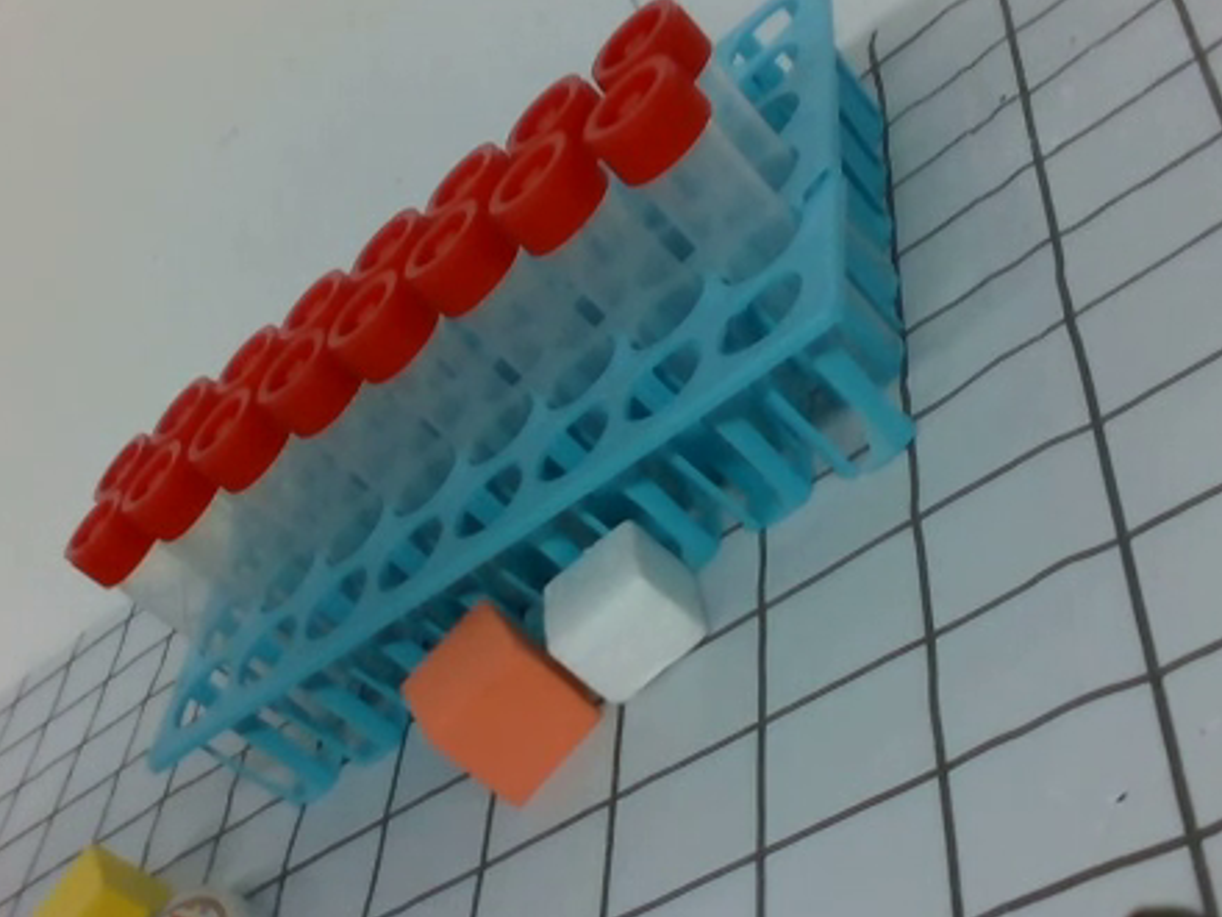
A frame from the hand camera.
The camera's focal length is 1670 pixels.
Operator: Can you tell whether the orange block near x=495, y=704 is broader than 9 cm?
A) Yes
B) No
Robot: B
Operator: how wide would u say the cap near x=651, y=115 is
A) 5.6 cm
B) 11.4 cm
C) 2.8 cm
Robot: C
Operator: open gripper how much for the white block near x=626, y=612?
A) 2.8 cm
B) 4.2 cm
Robot: B
Operator: Estimate the real-world distance between the orange block near x=495, y=704 and the white block near x=626, y=612.
A) 2.8 cm
B) 1.9 cm
C) 1.3 cm
D) 4.2 cm
Robot: D
